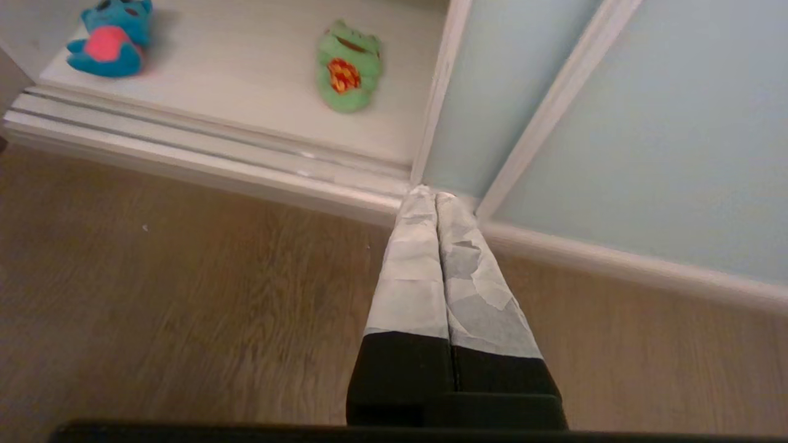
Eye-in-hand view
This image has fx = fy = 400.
Quick one: is the green frog plush under 0.08m wide?
a: Yes
b: No
b
